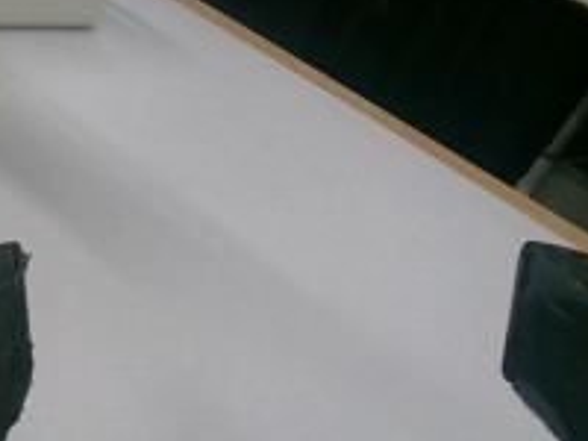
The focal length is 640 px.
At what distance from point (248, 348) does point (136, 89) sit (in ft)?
0.682

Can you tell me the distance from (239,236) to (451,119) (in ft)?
5.676

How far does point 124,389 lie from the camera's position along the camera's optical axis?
0.196 m

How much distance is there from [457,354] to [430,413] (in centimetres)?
4.6

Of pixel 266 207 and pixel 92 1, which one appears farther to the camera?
pixel 92 1

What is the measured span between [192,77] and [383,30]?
4.376ft

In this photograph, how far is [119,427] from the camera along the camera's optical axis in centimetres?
18.3

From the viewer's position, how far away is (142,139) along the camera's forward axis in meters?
0.331

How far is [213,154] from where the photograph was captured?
35.1 centimetres

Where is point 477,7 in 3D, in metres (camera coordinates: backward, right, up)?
(-1.829, 0.490, 0.578)

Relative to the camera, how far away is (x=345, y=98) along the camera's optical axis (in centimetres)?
57.9

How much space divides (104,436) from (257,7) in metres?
1.599

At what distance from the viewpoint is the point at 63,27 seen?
412mm

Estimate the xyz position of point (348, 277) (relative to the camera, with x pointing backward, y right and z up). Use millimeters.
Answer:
(-303, 24, -27)

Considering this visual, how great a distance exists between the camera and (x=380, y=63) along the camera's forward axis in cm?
175.5

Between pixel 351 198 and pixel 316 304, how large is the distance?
0.111 meters

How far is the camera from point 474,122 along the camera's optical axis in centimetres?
190.7

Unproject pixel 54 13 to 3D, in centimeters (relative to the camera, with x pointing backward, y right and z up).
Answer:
(-39.3, -15.3, 13.2)

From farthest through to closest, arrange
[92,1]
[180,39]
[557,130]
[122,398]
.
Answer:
[557,130], [180,39], [92,1], [122,398]

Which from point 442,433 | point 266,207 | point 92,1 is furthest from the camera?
point 92,1

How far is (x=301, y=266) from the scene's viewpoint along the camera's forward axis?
0.968 feet

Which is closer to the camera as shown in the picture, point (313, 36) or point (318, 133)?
point (318, 133)

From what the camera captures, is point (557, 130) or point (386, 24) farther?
point (557, 130)
